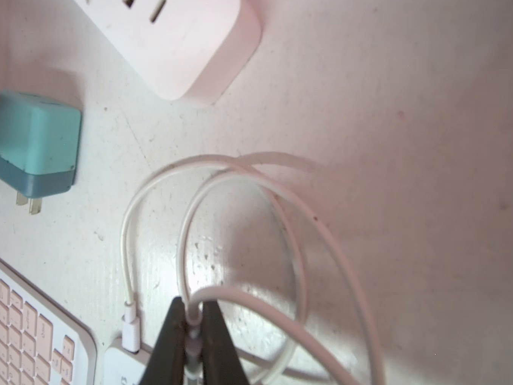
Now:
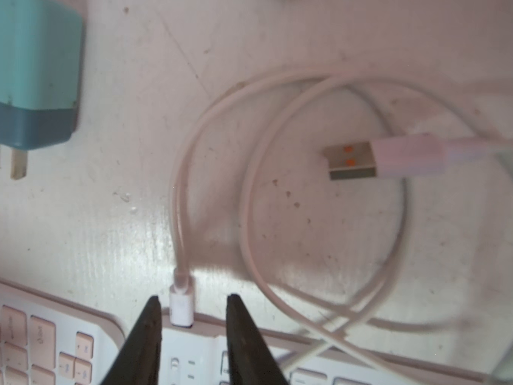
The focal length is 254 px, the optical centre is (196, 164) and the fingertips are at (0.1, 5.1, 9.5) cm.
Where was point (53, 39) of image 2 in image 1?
[54, 131]
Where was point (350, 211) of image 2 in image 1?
[253, 281]
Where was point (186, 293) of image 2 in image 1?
[132, 322]
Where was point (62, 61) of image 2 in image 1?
[61, 142]
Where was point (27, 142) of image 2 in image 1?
[34, 193]
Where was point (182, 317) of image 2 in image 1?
[129, 343]
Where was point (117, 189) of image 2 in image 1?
[96, 229]
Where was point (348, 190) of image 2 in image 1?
[250, 263]
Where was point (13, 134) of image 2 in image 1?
[25, 189]
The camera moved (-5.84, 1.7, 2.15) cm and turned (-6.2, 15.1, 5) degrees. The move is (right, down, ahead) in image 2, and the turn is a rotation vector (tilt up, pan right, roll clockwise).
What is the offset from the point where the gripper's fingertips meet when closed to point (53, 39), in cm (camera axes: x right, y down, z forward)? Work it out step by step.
In image 1: (54, 131)
Lens distortion: small
With the camera's turn undone = (54, 131) rotated by (6.2, -15.1, -5) degrees = (-61, 111)
Parallax in x = -61 − 53 = -114 px
Pixels from centre = -61 − 196 = -257 px
Depth = (focal length × move right − pixels from centre × move ahead) ÷ parallax = (254 × (-5.84) − (-257) × 2.15) ÷ (-114) = (-1483.36 − (-552.55)) ÷ (-114) = -930.81 ÷ (-114) = 8.2 cm
Right of the camera ≈ -4.6 cm
Down from the camera ≈ -3.7 cm
From the fingertips = (right, down, depth) − fingertips = (-4.6, -3.7, 8.2) − (0.1, 5.1, 9.5) = (-4.7, -8.8, -1.3) cm
If I closed now, would that point be between the fingertips? no
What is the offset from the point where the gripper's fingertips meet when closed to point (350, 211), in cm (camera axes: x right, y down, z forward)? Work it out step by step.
In image 1: (253, 281)
Lens distortion: small
With the camera's turn undone = (253, 281) rotated by (6.2, -15.1, -5) degrees = (192, 244)
Parallax in x = 192 − 350 = -158 px
Pixels from centre = 192 − 196 = -4 px
Depth = (focal length × move right − pixels from centre × move ahead) ÷ parallax = (254 × (-5.84) − (-4) × 2.15) ÷ (-158) = (-1483.36 − (-8.6)) ÷ (-158) = -1474.76 ÷ (-158) = 9.3 cm
Right of the camera = (x − centre x) × depth ÷ focal length = (350 − 196) × 9.3 ÷ 254 = 5.6 cm
Down from the camera = (y − centre y) × depth ÷ focal length = (211 − 164) × 9.3 ÷ 254 = 1.7 cm
From the fingertips = (right, down, depth) − fingertips = (5.6, 1.7, 9.3) − (0.1, 5.1, 9.5) = (5.5, -3.4, -0.2) cm
If I closed now, would that point be between the fingertips? no
